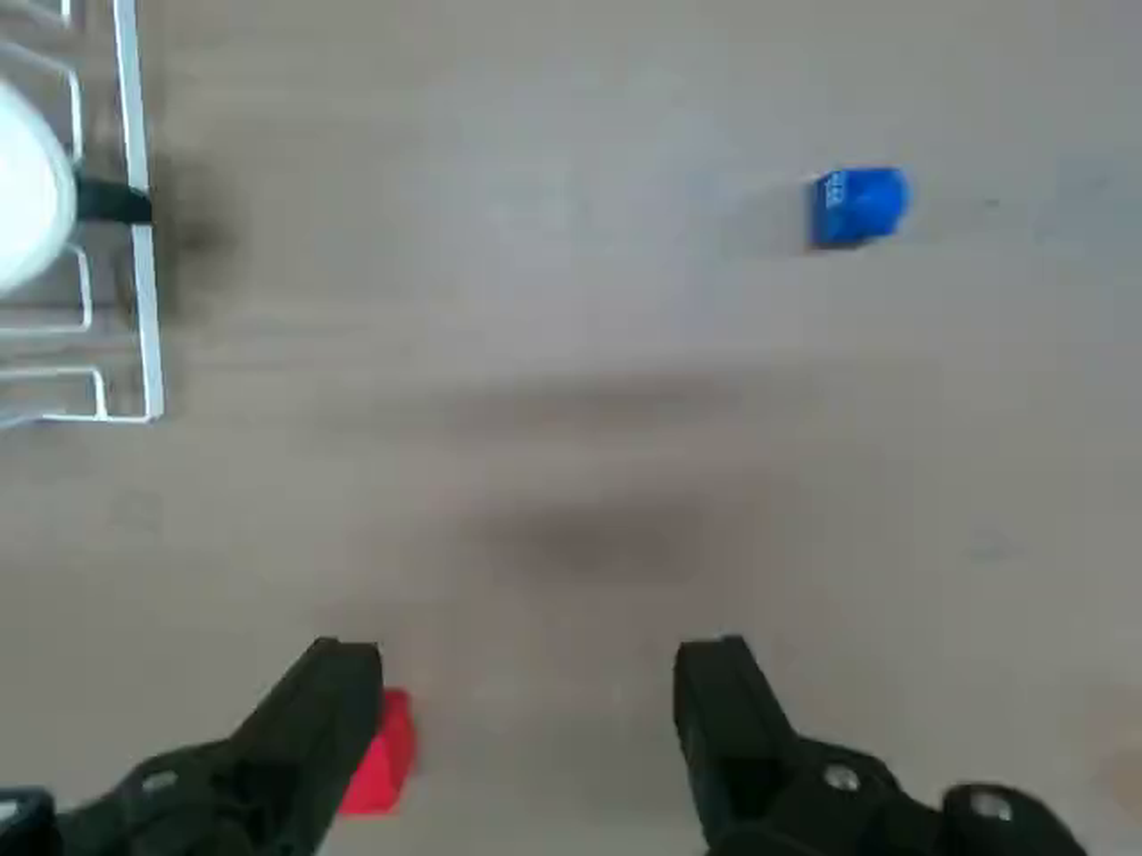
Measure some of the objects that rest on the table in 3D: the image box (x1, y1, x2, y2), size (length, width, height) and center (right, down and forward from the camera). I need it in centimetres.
- blue block: [812, 168, 910, 248], [3.3, 3.2, 5.1], [13.7, -10.6, 33.5] cm

